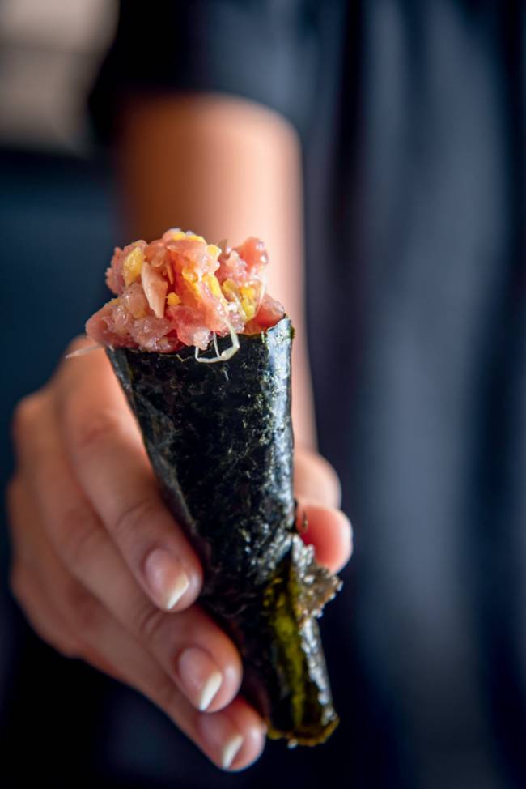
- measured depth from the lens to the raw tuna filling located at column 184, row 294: 22.0cm
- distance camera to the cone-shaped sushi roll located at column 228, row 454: 24.4cm
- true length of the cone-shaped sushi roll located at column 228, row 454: 12.4cm
